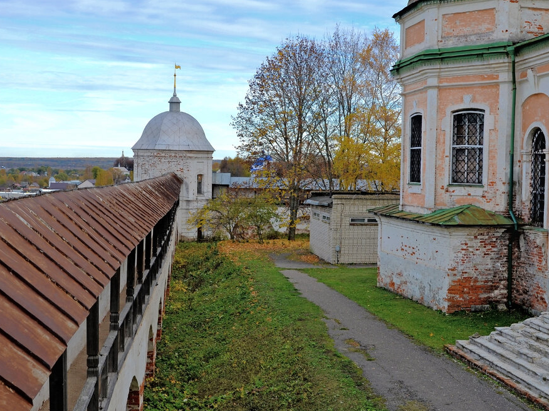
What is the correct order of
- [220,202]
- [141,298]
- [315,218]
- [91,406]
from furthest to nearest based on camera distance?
[220,202], [315,218], [141,298], [91,406]

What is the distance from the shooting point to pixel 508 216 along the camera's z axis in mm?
13837

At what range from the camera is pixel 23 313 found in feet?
8.85

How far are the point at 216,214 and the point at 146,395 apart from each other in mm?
24918

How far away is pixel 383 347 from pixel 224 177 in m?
44.1

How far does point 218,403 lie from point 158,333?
4.33m

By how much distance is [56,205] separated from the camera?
477 centimetres

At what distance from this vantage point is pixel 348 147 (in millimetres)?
30050

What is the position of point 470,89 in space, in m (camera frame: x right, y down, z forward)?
(4.47, -2.64, 14.22)

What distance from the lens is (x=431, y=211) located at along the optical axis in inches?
579

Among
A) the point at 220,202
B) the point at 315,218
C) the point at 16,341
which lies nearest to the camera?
the point at 16,341

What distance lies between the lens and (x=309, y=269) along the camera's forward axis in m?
22.0

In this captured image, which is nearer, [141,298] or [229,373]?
[141,298]

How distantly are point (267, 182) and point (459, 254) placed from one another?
19049 mm

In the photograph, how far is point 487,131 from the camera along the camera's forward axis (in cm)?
1407

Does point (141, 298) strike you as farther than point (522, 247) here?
No

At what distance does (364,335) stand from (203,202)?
26.9 metres

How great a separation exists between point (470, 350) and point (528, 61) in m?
6.61

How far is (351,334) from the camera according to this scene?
11983mm

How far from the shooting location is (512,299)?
13.8 metres

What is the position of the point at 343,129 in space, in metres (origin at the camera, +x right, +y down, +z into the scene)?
(3.68, -4.09, 33.47)

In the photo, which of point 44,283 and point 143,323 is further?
point 143,323

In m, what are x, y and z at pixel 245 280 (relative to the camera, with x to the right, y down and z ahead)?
(-0.92, 2.36, 19.59)
